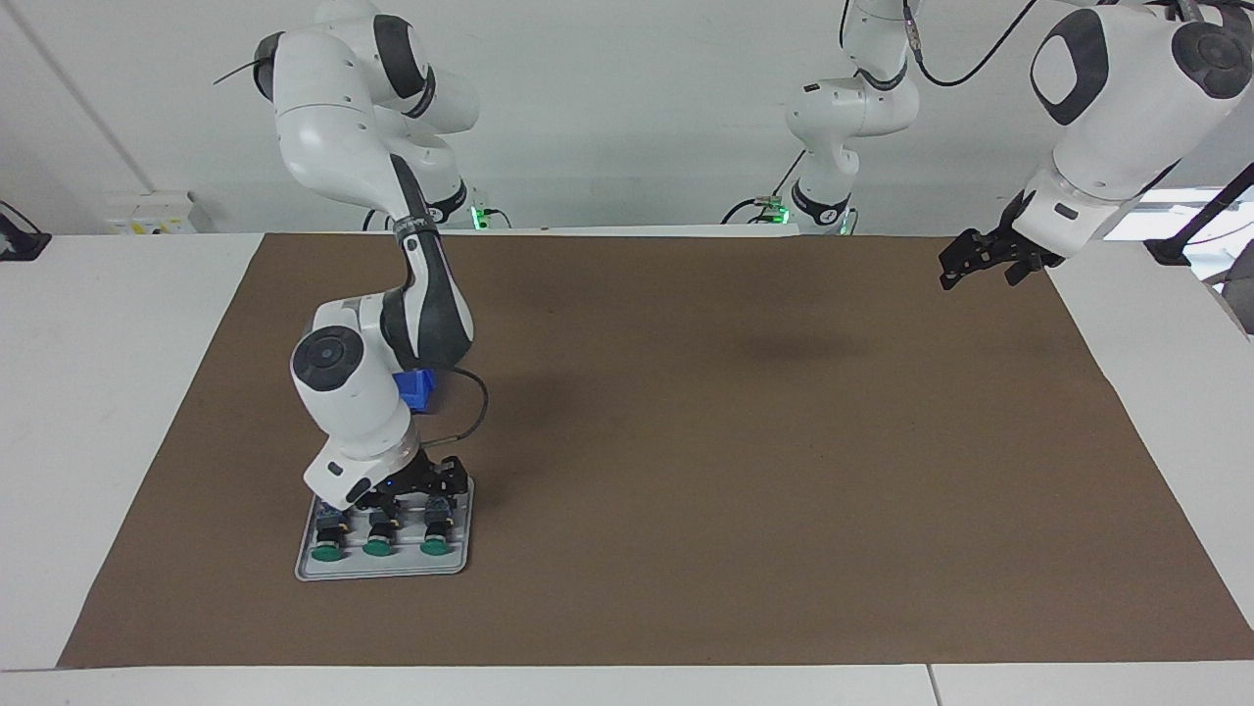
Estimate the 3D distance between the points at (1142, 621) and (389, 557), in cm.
104.9
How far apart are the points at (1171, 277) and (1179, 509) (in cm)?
55.1
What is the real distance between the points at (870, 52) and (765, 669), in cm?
97.5
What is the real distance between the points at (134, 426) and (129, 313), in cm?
26.0
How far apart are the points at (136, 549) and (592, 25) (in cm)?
141.2
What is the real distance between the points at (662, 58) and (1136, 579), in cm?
146.1
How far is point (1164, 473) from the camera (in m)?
0.959
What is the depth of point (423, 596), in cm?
82.5
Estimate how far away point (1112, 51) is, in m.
0.537
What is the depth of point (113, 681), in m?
0.759
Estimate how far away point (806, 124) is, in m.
1.125
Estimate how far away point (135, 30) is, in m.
1.462
